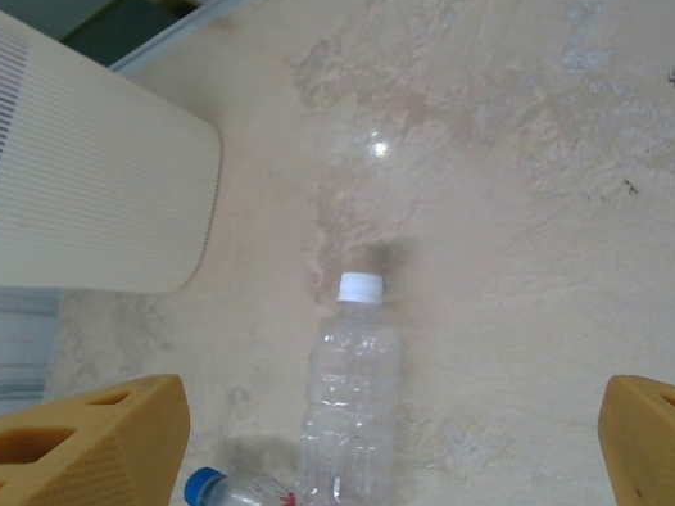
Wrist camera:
**Question:** how much further does the gripper need to advance to be level with the bottle at (348, 428)
Answer in m. No need to be exact.
**Answer:** 0.16 m.

**Question:** Compute the x-y correction (end-effector frame, no approach) needed to point the gripper at the bottle at (348, 428). Answer in m. No need to be exact.
**Answer:** 0.03 m left / 0.20 m down.

**Question:** Give the horizontal offset in the image from the fingertips to the beige bin at (100, 174). Answer in m. No need to be exact.
**Answer:** 0.26 m left.

**Question:** How far away from the fingertips is the white cap in m? No need to be exact.
**Answer:** 0.25 m.

**Question:** In the direction the fingers point, how far is the beige bin at (100, 174) ahead of the jaws in m? No need to be exact.
**Answer:** 0.33 m.

